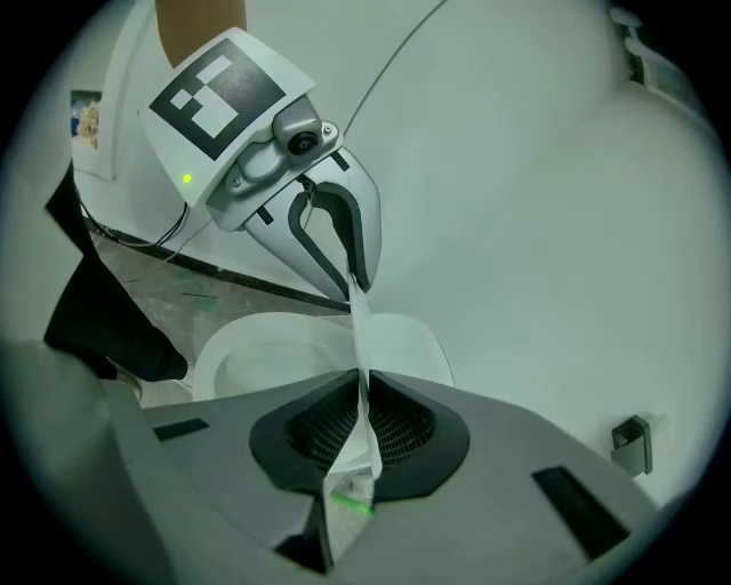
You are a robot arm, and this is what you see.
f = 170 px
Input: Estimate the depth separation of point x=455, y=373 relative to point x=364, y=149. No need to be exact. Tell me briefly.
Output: That's about 184 mm.
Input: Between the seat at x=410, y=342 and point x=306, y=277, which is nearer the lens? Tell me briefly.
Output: Point x=306, y=277 is closer.
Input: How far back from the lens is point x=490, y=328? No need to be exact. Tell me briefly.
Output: The depth is 570 mm.
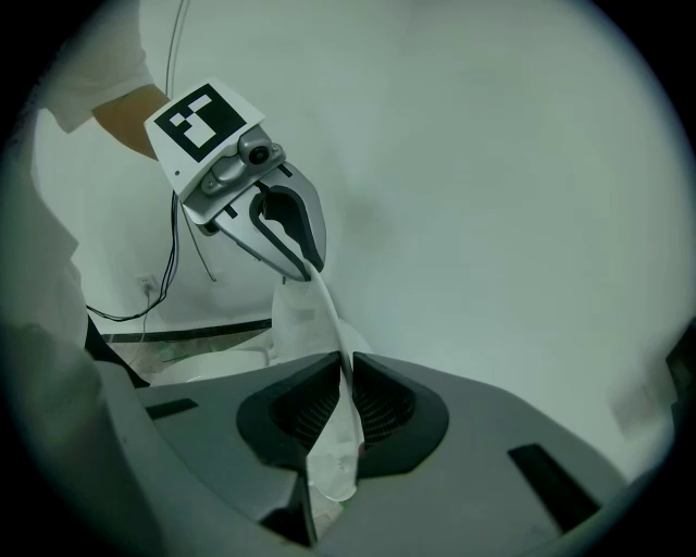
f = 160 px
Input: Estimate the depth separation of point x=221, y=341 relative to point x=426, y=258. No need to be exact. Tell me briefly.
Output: That's about 315 mm.
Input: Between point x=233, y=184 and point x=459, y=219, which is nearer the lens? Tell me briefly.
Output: Point x=233, y=184 is closer.
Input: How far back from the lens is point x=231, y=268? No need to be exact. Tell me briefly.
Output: The depth is 605 mm.
